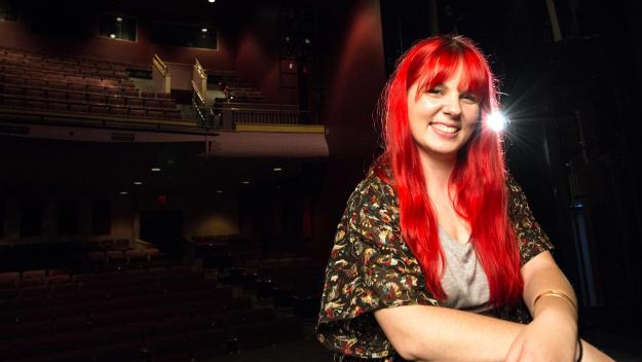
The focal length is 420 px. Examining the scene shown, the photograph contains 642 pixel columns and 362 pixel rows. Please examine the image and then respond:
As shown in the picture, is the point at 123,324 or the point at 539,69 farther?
the point at 123,324

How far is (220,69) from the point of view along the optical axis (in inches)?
670

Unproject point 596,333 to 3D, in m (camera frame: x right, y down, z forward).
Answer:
(2.36, 1.31, 3.51)

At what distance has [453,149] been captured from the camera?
91cm

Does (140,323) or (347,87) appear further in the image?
(347,87)

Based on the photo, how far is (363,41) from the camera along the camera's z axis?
815cm

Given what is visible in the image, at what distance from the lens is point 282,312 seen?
27.3 feet

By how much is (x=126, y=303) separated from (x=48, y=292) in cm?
142

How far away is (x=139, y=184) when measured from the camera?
1260 cm

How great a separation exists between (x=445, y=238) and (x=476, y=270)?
0.09 meters

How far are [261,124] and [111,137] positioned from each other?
3168 millimetres

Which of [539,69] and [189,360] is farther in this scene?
[189,360]

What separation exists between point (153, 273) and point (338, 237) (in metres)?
8.02

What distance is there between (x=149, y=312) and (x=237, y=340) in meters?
1.52

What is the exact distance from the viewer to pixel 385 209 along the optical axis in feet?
2.75

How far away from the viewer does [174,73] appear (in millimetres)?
16121

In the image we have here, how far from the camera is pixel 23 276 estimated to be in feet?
25.7

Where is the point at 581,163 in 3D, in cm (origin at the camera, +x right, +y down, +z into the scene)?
(249, -17, 393)

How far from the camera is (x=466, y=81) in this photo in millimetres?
903

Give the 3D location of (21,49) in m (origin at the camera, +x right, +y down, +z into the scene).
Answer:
(-10.09, -4.41, 14.25)

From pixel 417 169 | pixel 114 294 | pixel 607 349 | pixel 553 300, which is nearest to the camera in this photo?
pixel 553 300

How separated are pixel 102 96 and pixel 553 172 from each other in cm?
993

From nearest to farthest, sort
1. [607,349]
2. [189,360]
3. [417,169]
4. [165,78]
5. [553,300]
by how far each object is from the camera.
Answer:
1. [553,300]
2. [417,169]
3. [607,349]
4. [189,360]
5. [165,78]
